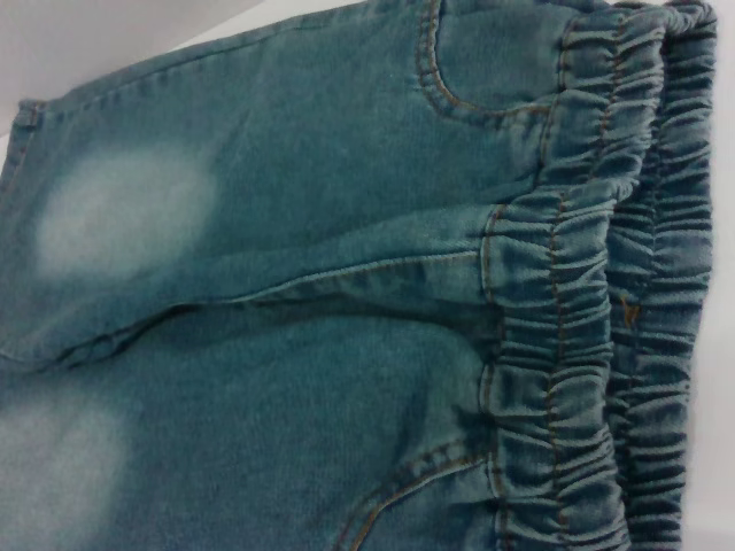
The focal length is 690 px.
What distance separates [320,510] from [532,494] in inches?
3.40

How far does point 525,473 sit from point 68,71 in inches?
18.01

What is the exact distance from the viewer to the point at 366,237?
278mm

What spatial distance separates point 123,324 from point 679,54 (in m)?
0.284

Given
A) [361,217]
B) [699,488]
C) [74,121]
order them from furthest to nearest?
[74,121] > [361,217] > [699,488]

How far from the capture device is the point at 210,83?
42.8 cm

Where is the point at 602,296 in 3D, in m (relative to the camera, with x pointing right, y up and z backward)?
(0.072, -0.006, -0.222)

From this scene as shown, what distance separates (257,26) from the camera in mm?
439

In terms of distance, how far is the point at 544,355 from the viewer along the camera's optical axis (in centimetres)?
22.9

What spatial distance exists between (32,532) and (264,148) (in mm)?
229

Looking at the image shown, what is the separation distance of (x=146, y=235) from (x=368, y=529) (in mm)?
233

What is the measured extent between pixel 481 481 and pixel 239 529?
110mm

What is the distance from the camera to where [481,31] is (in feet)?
1.018

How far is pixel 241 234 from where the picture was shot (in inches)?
14.08

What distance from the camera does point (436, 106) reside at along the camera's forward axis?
1.022 ft

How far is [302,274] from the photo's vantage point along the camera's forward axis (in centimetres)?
29.5

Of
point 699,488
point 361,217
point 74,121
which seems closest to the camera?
point 699,488

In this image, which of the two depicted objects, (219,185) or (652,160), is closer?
(652,160)

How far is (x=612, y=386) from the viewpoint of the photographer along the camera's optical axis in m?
0.226

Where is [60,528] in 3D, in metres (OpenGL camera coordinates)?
(-0.153, -0.122, -0.343)

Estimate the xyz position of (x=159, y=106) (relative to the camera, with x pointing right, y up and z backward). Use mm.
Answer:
(-139, 111, -452)

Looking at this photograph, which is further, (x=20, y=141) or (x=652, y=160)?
(x=20, y=141)

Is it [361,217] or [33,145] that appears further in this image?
[33,145]
